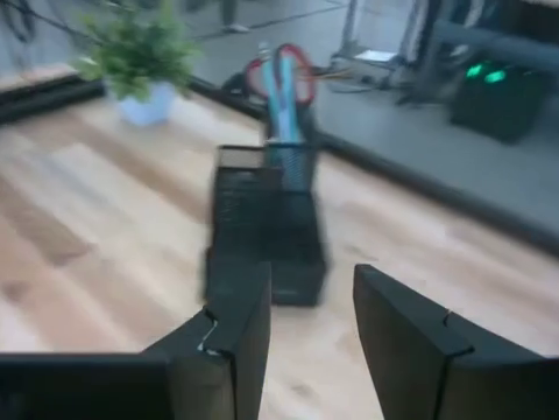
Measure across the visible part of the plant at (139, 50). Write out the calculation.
Real size ≈ 13.2 cm
Opposite edges: (88, 52), (193, 49)
Apparent size = sqrt((193 - 88)^2 + (52 - 49)^2) = 105 px
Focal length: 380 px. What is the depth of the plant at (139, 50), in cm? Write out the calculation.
Depth = focal length * real size / apparent size = 380 * 13.2 / 105 = 47.8 cm
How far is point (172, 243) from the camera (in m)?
0.38
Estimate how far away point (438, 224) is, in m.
0.45
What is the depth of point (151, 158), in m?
0.49
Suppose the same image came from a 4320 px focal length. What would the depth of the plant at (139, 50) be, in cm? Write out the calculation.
Depth = focal length * real size / apparent size = 4320 * 13.2 / 105 = 543.1 cm
